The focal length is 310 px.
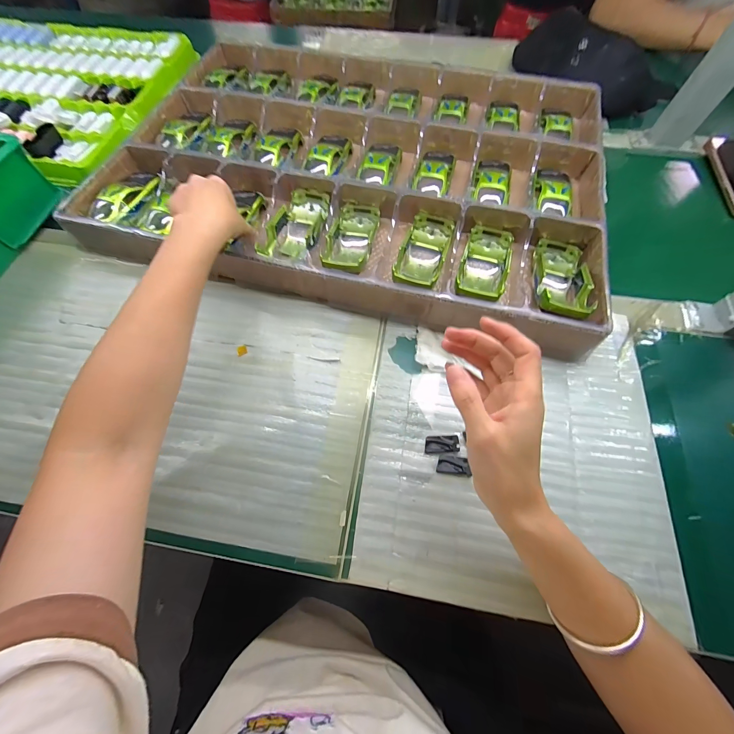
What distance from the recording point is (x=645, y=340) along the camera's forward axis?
36.0 cm

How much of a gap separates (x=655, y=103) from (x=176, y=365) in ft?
2.72

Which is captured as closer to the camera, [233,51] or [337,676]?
[337,676]

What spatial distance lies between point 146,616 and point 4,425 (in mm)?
821

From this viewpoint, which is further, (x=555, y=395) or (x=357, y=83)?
(x=357, y=83)

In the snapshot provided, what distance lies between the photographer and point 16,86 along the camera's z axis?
0.56 m

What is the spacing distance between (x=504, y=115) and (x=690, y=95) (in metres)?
0.25

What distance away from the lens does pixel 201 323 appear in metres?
0.37

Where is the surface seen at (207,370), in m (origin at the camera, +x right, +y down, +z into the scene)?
(-0.175, 0.004, 0.346)

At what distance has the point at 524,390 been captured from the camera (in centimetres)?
20.8

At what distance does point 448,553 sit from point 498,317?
227 millimetres

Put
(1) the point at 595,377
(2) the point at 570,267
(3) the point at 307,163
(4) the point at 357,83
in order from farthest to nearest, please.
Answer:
(4) the point at 357,83
(3) the point at 307,163
(2) the point at 570,267
(1) the point at 595,377

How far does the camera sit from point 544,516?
0.21 m

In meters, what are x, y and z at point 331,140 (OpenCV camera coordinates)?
(-0.053, -0.340, 0.473)

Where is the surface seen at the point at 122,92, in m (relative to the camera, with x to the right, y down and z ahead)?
(-0.421, -0.473, 0.542)

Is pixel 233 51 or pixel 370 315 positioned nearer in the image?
pixel 370 315

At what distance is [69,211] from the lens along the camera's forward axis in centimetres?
39.7

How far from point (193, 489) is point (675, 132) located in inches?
31.61

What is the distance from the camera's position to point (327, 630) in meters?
0.35

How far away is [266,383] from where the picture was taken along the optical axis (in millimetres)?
339

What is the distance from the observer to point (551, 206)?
0.41 metres

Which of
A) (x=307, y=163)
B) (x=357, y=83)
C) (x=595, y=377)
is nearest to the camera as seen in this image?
(x=595, y=377)

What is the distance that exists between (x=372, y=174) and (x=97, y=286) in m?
0.39
